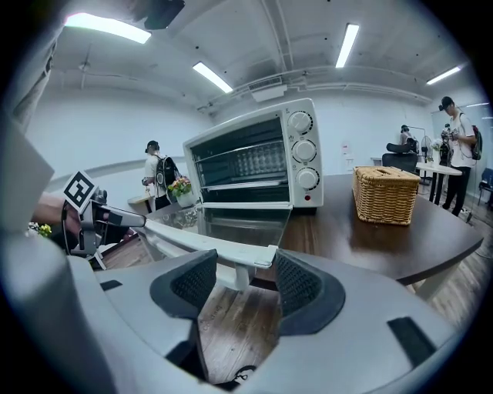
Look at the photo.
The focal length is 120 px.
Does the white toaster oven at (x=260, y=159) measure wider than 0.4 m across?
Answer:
Nope.
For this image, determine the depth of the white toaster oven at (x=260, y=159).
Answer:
Around 0.523 m.
